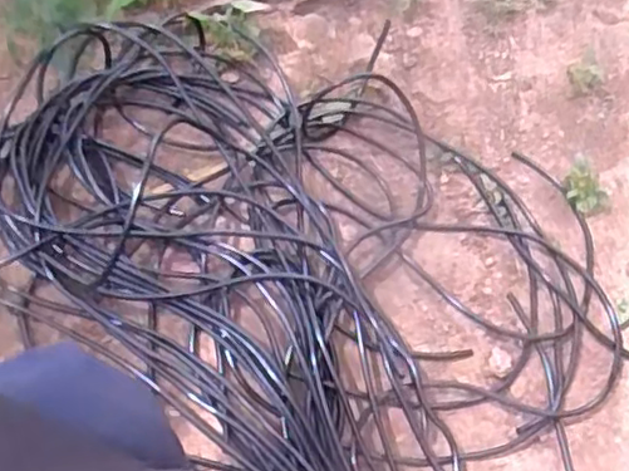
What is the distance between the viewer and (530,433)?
696 millimetres

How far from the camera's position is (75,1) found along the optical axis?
879 millimetres

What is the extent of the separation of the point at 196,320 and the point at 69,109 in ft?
0.840

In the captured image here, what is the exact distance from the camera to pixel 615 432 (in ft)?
2.297

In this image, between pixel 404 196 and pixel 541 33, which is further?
pixel 541 33

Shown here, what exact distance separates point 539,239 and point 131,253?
0.406 meters

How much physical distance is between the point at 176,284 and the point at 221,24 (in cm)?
30.4

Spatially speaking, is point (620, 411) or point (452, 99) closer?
point (620, 411)

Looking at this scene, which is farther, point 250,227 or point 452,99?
point 452,99

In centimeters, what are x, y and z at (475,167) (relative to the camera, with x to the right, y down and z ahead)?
(17.4, -7.2, 83.3)

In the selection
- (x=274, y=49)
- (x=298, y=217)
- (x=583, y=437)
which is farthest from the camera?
(x=274, y=49)

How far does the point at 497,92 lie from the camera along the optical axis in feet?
2.945

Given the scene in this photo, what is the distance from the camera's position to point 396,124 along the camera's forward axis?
86.6 cm

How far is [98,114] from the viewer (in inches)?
32.10

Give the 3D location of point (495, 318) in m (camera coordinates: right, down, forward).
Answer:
(0.180, 0.082, 0.753)

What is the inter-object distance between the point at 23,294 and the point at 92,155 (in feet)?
0.511

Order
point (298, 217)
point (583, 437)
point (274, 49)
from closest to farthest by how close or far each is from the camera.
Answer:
point (583, 437)
point (298, 217)
point (274, 49)

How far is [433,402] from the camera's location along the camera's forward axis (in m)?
0.702

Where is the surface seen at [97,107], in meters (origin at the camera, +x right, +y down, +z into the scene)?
(-0.221, -0.129, 0.812)

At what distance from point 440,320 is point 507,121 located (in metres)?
0.269

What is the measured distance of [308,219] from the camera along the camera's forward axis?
0.767 meters

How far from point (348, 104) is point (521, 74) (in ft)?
0.703

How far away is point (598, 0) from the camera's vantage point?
95.4 cm
